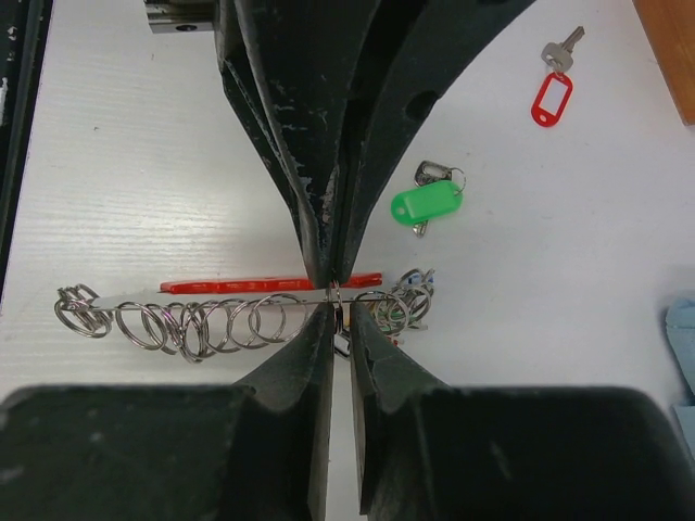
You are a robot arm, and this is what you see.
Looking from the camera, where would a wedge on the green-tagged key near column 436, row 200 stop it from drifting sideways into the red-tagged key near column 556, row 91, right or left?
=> Right.
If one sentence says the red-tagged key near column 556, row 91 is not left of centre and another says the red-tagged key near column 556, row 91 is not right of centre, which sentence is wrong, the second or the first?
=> The second.
